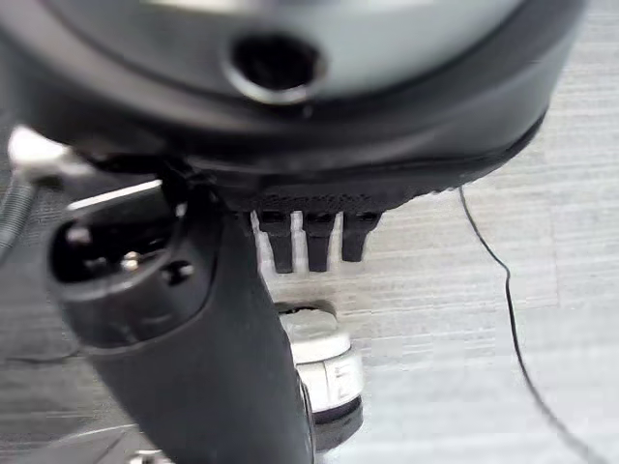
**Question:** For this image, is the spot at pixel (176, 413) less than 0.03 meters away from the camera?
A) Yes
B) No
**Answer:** B)

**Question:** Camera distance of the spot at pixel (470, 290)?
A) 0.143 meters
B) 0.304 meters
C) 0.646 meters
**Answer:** C)

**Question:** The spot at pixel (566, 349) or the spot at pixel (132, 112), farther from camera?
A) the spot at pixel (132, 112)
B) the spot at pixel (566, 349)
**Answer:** B)

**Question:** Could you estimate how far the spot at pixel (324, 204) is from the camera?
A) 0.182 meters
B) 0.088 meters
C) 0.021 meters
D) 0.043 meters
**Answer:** B)

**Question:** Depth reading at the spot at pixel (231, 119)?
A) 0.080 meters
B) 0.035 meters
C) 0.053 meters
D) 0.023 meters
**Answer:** C)

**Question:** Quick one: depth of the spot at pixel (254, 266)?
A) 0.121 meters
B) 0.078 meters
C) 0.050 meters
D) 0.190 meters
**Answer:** B)

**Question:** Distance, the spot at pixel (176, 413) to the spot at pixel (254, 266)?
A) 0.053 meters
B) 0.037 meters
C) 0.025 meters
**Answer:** B)

